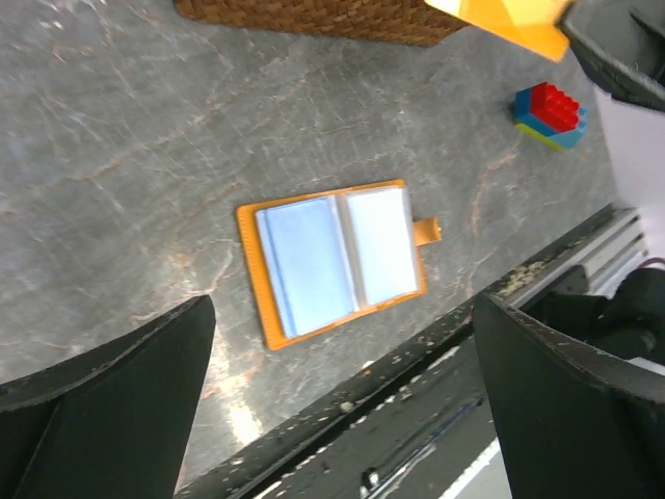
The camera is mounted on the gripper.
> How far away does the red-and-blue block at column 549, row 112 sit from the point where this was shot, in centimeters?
The red-and-blue block at column 549, row 112 sits about 47.2 centimeters away.
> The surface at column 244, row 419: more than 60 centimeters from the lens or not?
No.
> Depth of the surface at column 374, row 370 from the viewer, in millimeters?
Roughly 378 millimeters.
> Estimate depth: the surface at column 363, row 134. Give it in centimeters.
Somewhere near 38.3 centimeters.
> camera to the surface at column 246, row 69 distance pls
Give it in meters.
That's 0.327 meters.
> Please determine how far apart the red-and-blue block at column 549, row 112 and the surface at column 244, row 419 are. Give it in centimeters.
approx 42.5 centimeters
